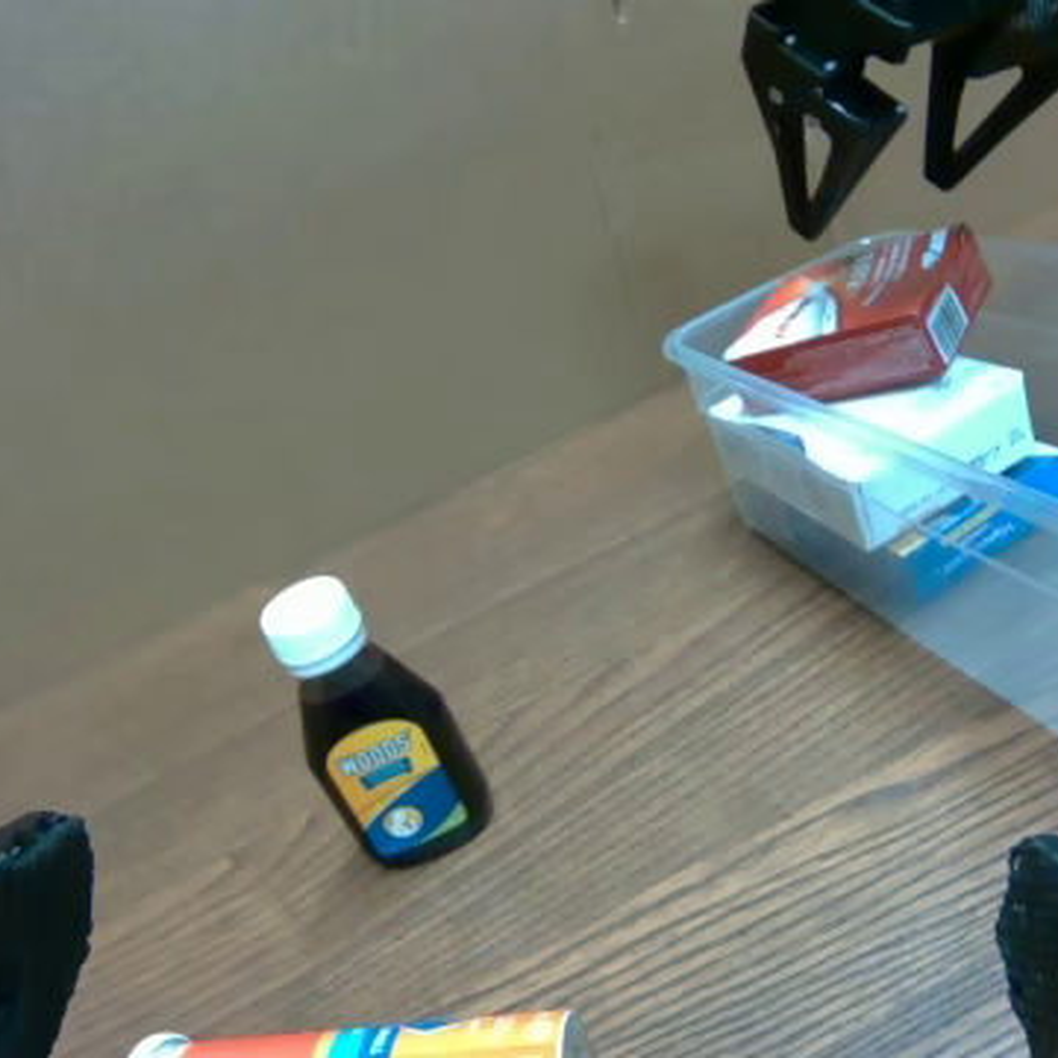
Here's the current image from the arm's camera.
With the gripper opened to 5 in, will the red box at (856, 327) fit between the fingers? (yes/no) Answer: Yes.
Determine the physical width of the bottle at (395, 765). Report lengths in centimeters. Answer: 4.8 cm.
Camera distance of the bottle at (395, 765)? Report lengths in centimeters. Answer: 32.6 cm.
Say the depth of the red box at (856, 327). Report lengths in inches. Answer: 13.8 in.
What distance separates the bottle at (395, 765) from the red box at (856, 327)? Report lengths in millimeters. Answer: 229 mm.
